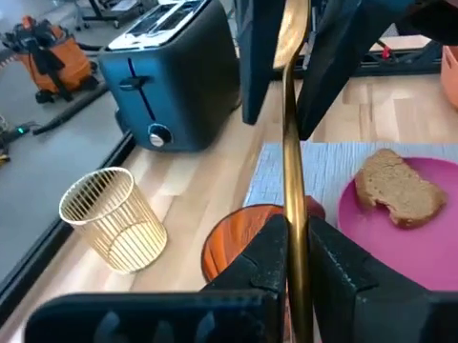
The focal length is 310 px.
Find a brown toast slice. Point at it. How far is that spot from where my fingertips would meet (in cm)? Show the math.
Where the fingertips would meet: pixel (296, 228), depth ≈ 11.0 cm
Brown toast slice: pixel (391, 186), depth ≈ 36.7 cm
Ahead = object depth - fingertip depth = 36.7 - 11.0 = 25.7 cm
Right of the fingertips ≈ 13.7 cm
Down from the fingertips ≈ -0.5 cm
Total distance = √(ahead² + right² + down²) = √(25.7² + 13.7² + (-0.5)²) = 29.1 cm
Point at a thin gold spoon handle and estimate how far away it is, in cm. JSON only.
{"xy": [300, 296], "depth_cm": 8.5}
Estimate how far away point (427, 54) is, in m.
0.56
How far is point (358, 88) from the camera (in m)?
0.58
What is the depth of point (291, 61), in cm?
13.7
